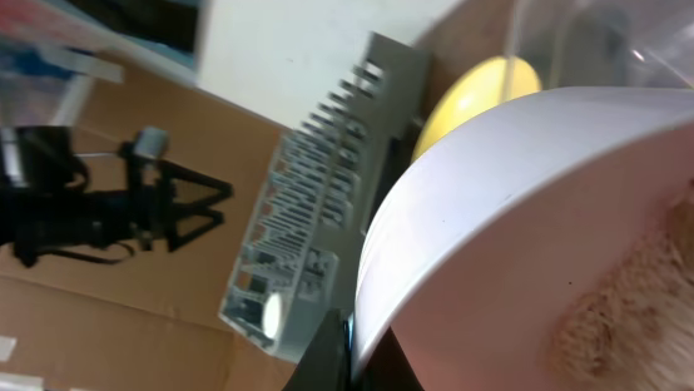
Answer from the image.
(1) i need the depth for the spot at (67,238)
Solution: Around 40.4cm.
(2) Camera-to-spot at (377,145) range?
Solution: That's 55.6cm.
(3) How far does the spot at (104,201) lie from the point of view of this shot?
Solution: 41.6cm, roughly.
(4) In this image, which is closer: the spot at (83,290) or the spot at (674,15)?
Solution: Pretty sure it's the spot at (674,15).
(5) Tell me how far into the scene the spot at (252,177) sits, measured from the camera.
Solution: 115.7cm.
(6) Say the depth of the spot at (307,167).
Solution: Looks like 84.6cm.
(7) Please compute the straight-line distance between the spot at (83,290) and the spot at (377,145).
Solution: The distance is about 85.8cm.
